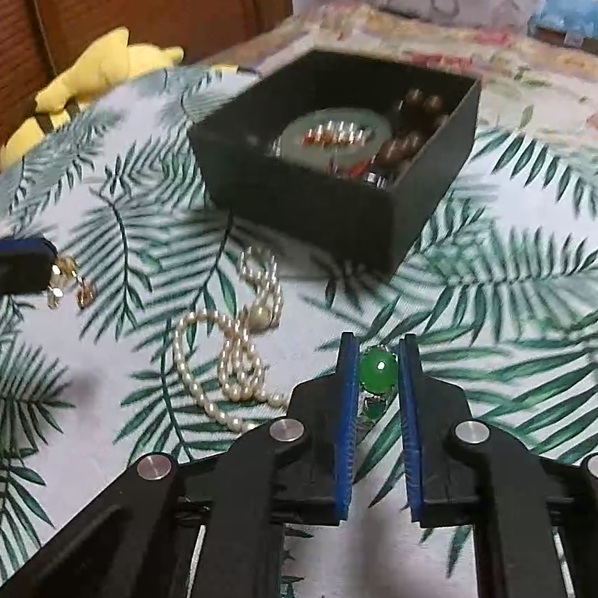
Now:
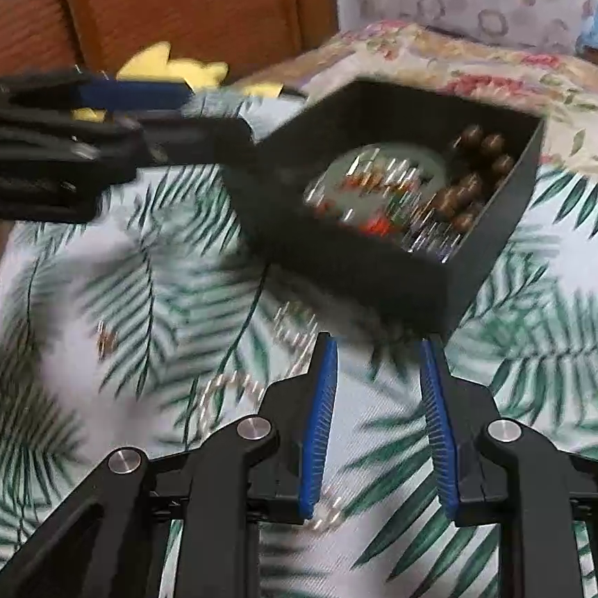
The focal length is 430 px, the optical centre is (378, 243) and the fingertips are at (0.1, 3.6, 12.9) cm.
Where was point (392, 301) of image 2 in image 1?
[344, 241]
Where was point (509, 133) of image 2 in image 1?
[447, 94]
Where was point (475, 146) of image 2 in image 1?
[417, 107]
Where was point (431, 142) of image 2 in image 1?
[378, 107]
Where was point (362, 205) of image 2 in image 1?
[315, 158]
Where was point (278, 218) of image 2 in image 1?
[240, 173]
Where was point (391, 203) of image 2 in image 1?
[341, 156]
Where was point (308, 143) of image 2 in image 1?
[265, 107]
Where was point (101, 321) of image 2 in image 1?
[79, 277]
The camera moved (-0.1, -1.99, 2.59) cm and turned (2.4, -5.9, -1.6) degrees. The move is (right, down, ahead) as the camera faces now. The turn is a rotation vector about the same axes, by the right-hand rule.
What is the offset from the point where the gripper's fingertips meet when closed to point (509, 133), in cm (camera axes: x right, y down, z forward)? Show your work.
Match in image 1: (447, 94)
Lens distortion: too large to triangulate
Estimated depth ≈ 23.2 cm
Right of the camera ≈ 7.5 cm
Down from the camera ≈ -6.3 cm
From the fingertips = (right, down, depth) - fingertips = (7.5, -6.3, 23.2) - (0.1, 3.6, 12.9) = (7.4, -9.9, 10.3) cm
Between the fingers? no
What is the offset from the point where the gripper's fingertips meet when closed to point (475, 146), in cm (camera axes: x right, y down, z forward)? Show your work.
Match in image 1: (417, 107)
Lens distortion: too large to triangulate
Estimated depth ≈ 24.4 cm
Right of the camera ≈ 5.7 cm
Down from the camera ≈ -5.7 cm
From the fingertips = (right, down, depth) - fingertips = (5.7, -5.7, 24.4) - (0.1, 3.6, 12.9) = (5.6, -9.3, 11.5) cm
Between the fingers? no
